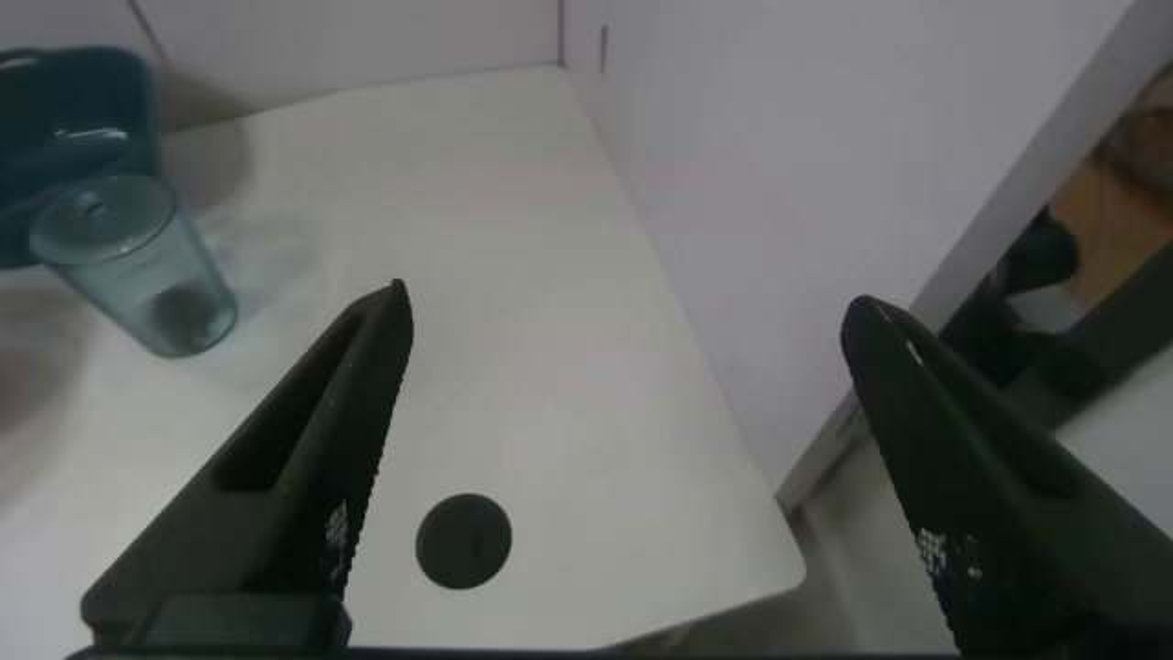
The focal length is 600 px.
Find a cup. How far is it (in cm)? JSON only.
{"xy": [136, 261], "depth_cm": 36.2}
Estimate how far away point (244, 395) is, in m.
0.424
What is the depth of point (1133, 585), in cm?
6.6
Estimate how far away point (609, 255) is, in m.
0.514
